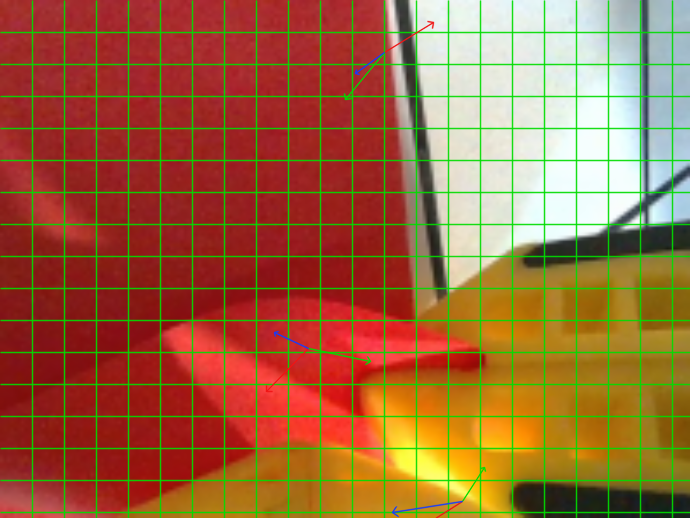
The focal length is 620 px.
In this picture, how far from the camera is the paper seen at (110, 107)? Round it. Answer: 8 cm
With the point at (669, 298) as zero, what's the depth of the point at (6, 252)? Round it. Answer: -3 cm
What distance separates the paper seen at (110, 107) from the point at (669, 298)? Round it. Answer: 9 cm
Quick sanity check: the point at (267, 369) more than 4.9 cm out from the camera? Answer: yes
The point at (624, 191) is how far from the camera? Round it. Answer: 19 cm
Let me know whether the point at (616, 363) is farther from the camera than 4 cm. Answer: yes
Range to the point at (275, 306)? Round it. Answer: 9 cm
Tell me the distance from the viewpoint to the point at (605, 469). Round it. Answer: 9 cm
